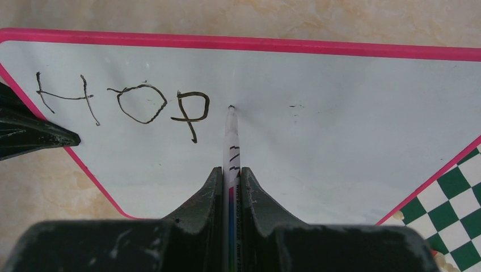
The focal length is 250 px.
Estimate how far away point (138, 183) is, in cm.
27.1
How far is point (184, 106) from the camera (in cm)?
17.8
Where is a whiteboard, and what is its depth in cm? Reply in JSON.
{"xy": [356, 123], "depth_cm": 18.2}
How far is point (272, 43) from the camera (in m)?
0.139
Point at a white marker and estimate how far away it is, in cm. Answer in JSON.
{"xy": [231, 166], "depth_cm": 13.3}
